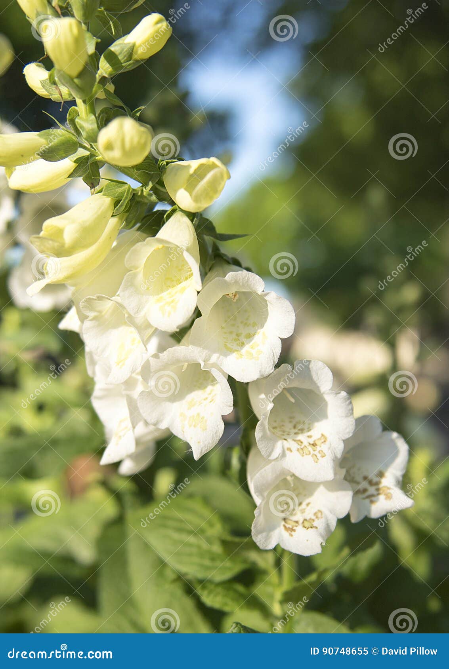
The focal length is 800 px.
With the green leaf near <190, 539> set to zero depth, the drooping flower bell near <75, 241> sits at -0.06 m.
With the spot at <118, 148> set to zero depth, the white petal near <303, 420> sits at 0.05 m.
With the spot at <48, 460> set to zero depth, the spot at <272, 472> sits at -0.13 m.
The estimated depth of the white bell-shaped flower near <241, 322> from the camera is 0.28 m.
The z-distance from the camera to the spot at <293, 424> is 0.29 m.
